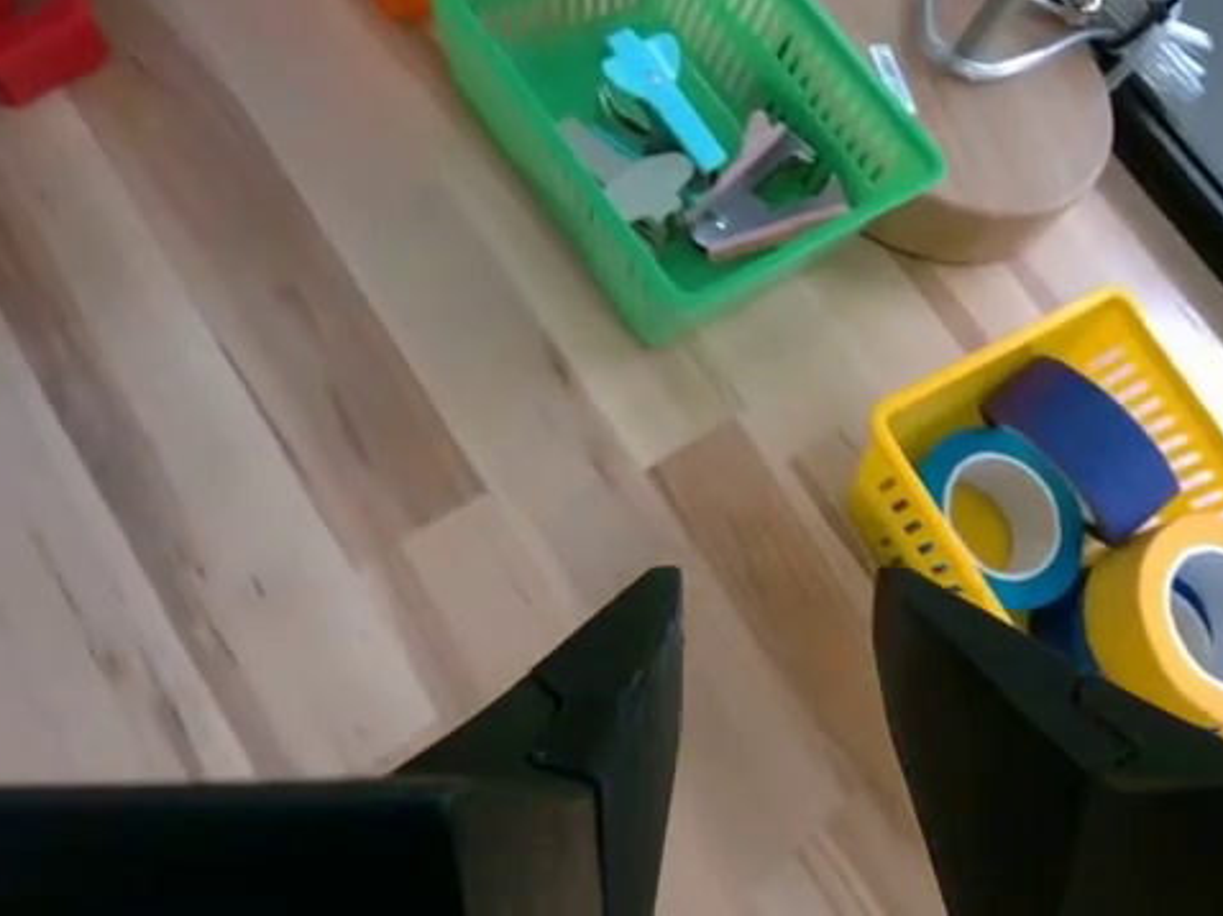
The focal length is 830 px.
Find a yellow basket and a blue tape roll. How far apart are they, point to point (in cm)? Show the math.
Yellow basket: pixel (1091, 336), depth ≈ 27.7 cm
Blue tape roll: pixel (1050, 405), depth ≈ 25.0 cm
Offset across the image ≈ 3.5 cm
Depth offset = 27.7 - 25.0 = 2.7 cm
Straight-line distance = √(offset across the image² + depth offset²) = √(3.5² + 2.7²) = 4.4 cm
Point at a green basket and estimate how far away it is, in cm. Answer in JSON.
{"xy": [773, 60], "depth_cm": 29.7}
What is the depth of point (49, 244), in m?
0.241
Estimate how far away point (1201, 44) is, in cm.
35.5
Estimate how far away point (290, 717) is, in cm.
21.7
